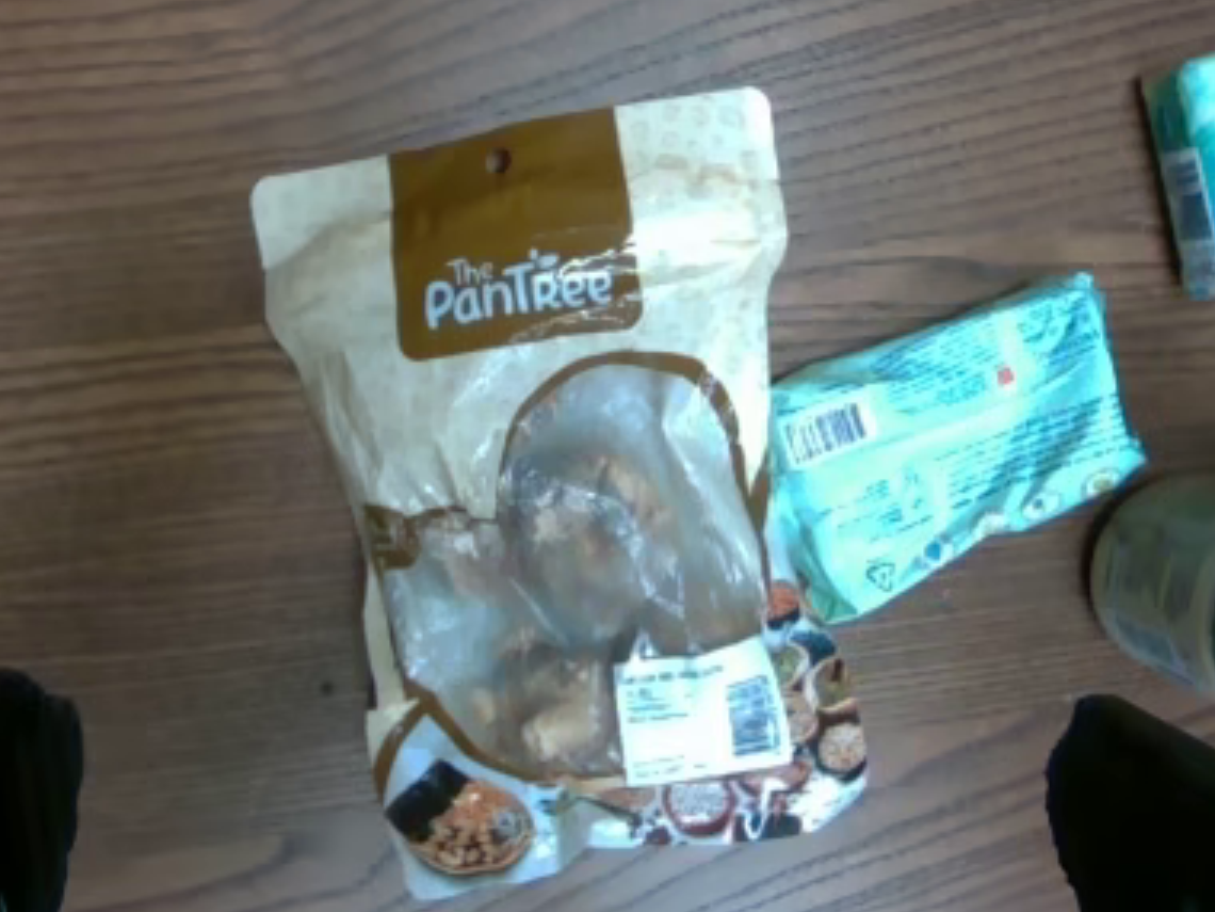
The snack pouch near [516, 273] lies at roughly 29.0 cm from the camera.
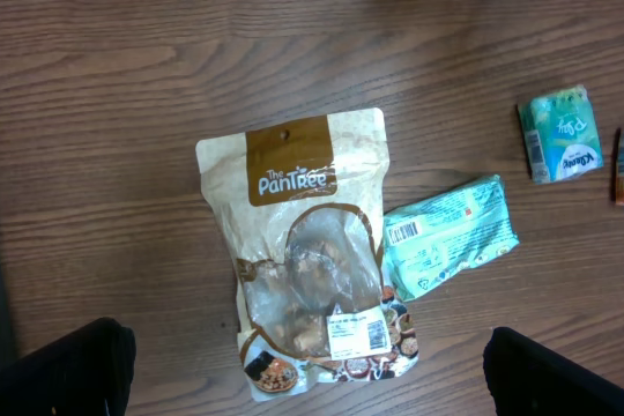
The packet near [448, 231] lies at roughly 32.0 cm from the camera.
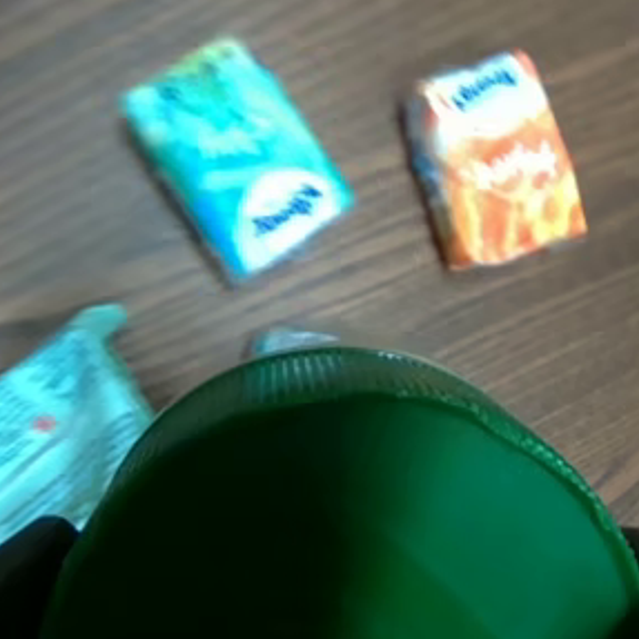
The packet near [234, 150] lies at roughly 24.9 cm from the camera.
